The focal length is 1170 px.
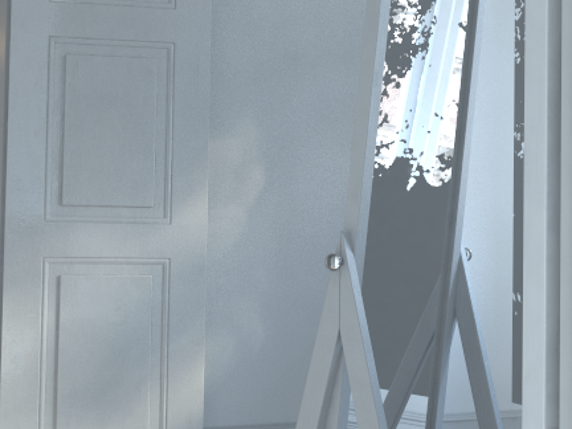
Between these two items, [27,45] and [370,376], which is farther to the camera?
[27,45]

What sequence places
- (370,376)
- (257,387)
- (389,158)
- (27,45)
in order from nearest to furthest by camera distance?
(370,376) → (389,158) → (27,45) → (257,387)

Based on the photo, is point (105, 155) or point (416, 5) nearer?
point (416, 5)

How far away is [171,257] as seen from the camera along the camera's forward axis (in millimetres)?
3881

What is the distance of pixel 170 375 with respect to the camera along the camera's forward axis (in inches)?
153

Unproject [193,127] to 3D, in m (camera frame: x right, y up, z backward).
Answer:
(-0.31, 0.29, -3.90)

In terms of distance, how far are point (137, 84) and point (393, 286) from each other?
195 centimetres

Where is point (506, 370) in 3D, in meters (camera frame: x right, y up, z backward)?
(0.85, -0.60, -4.67)

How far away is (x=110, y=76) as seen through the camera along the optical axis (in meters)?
3.82

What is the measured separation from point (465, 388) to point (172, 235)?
1.40 meters

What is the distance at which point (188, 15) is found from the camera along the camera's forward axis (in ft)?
12.8

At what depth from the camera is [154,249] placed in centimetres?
386

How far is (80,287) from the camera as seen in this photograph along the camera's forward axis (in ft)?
12.4

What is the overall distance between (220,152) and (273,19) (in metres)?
0.53

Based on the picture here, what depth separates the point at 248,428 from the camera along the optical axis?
4165mm

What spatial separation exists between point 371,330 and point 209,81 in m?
2.02

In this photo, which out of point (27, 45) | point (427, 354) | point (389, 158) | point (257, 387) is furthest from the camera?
point (257, 387)

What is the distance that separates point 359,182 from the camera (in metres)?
1.92

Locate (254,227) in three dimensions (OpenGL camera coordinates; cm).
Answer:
(-11, -4, -419)

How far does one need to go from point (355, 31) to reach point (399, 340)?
239 centimetres

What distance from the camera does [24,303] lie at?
12.3 feet

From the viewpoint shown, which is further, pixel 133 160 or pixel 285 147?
pixel 285 147

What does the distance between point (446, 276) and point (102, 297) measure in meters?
1.75
